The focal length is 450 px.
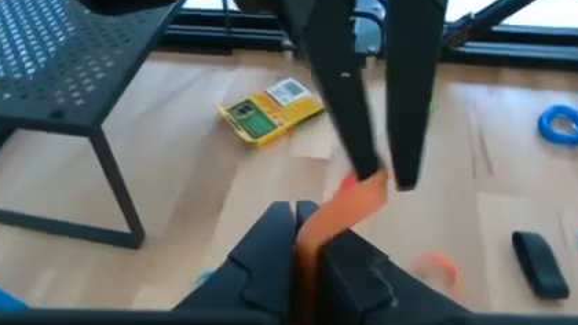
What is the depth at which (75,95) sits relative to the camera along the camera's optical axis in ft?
1.033

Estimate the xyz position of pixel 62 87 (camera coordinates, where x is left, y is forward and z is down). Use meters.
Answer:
(0.173, 0.324, -0.057)

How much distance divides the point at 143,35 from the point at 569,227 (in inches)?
16.03

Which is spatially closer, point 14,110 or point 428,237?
point 14,110

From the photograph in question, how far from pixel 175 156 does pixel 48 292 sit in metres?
0.182

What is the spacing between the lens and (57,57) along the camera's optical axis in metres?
0.353

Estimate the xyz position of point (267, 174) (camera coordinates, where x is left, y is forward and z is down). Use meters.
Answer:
(0.023, 0.462, 0.012)

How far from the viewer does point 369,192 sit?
0.091 meters

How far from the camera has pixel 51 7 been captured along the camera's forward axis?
0.413 metres

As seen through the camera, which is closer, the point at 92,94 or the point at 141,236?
the point at 92,94

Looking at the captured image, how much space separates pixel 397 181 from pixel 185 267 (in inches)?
12.93

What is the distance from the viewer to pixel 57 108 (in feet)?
1.006

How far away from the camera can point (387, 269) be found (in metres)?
0.073

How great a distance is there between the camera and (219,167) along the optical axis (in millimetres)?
471

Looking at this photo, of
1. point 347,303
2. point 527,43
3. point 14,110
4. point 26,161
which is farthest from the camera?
point 527,43

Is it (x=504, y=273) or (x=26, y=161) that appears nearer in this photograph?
(x=504, y=273)

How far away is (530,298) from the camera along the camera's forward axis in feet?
1.214

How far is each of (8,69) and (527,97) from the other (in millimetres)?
540

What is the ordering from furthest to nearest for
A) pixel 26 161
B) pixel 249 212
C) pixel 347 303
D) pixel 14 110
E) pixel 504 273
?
pixel 26 161 > pixel 249 212 > pixel 504 273 > pixel 14 110 > pixel 347 303

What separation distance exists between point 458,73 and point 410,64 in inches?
20.29

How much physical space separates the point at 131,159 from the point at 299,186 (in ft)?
0.622

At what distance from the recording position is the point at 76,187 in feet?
1.487

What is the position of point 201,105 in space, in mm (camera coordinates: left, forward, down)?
(109, 540, -71)
